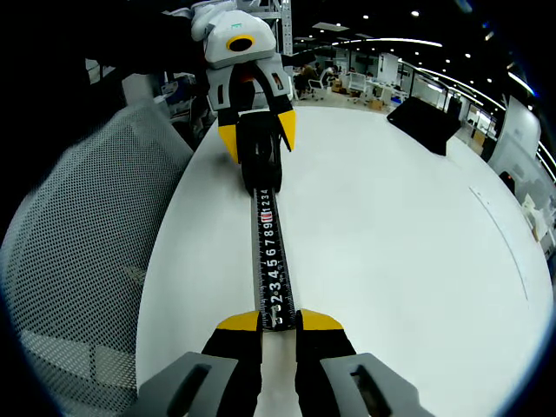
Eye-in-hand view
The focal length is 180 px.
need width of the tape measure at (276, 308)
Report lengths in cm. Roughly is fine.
2 cm
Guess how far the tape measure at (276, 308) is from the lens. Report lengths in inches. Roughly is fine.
4 in
